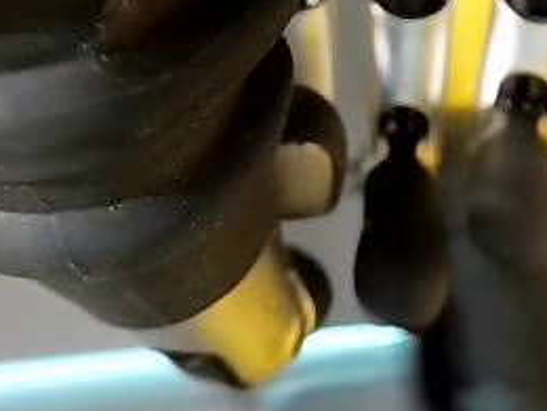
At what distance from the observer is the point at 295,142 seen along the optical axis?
0.355 feet

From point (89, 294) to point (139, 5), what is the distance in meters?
0.04

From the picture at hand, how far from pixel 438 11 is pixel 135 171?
0.08m

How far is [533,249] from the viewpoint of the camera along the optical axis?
12.4 centimetres

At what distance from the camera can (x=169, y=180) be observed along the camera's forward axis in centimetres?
7.2

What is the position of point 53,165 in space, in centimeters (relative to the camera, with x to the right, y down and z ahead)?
(-2.1, -0.4, 6.3)

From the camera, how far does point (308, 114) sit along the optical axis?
110mm

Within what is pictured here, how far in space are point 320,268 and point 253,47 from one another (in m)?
0.10

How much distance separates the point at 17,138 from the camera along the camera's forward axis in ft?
0.20

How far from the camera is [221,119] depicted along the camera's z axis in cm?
7.3

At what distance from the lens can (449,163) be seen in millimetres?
136

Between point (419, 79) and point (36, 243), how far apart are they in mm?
92

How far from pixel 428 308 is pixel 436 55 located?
0.05 meters

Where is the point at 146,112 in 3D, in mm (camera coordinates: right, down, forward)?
(-12, -9, 61)

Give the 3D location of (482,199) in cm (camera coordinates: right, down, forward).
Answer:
(4.4, -0.1, 13.1)

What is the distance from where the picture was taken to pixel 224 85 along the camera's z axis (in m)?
0.07

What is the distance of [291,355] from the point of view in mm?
123
